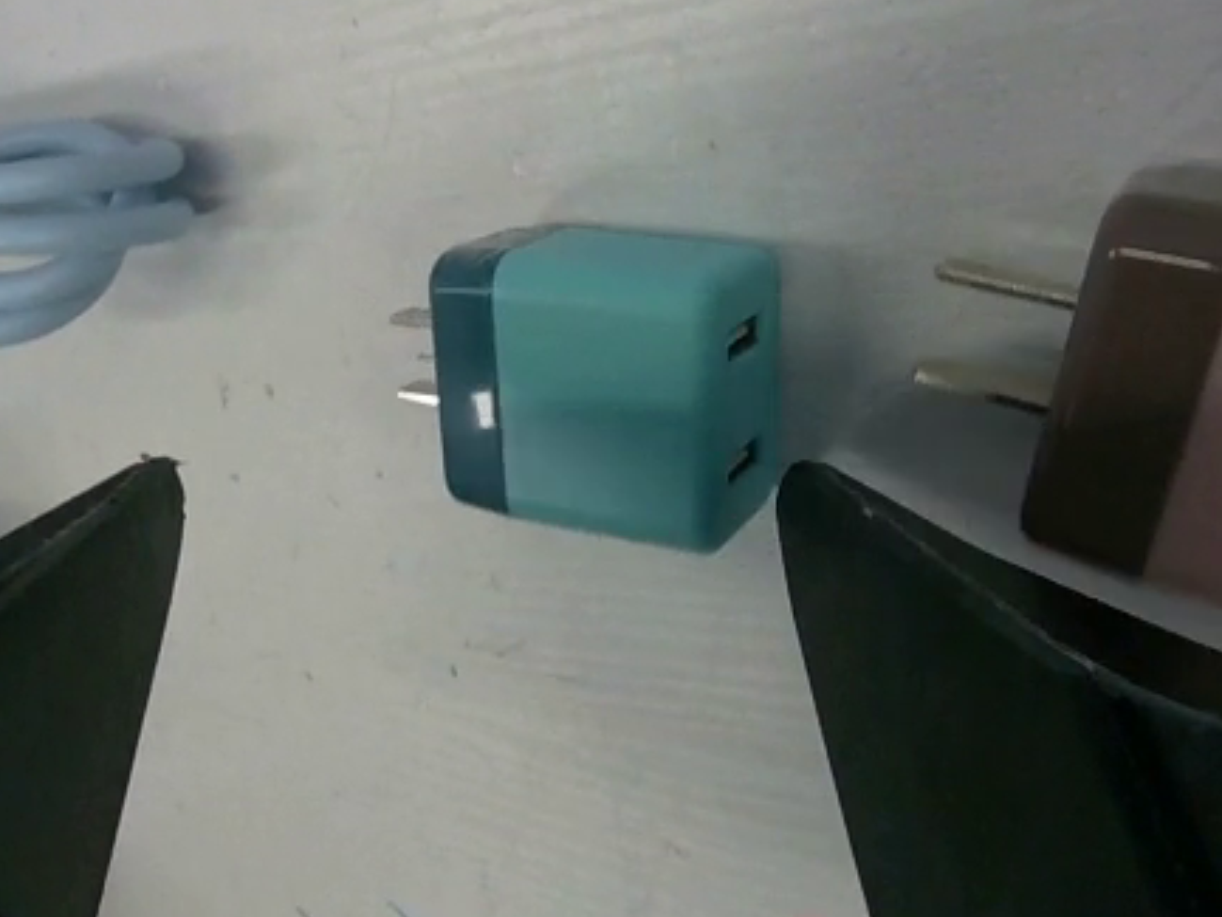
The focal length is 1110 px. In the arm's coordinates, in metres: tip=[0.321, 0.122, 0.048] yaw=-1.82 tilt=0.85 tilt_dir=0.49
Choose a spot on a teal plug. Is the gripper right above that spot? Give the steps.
Teal plug: pixel (608, 387)
Where the gripper would land: (534, 460)
Offset right in the image ~ 0.011 m
Offset up in the image ~ 0.013 m
Image right, in the arm's axes = (cos(yaw), sin(yaw)) = (cos(-1.82), sin(-1.82)) = (-0.247, -0.969)
Image up, in the arm's axes = (-sin(yaw), cos(yaw)) = (0.969, -0.247)
Move = offset right * image right + offset up * image up = 0.011 * (-0.247, -0.969) + 0.013 * (0.969, -0.247) = (0.010, -0.014) m
Target = tip + move = (0.321, 0.122) + (0.010, -0.014) = (0.331, 0.108) m
Distance to move = sqrt(0.010**2 + (-0.014)**2) = 0.017 m
Lined up (within 0.02 m)? 0.017 < 0.02, so yes
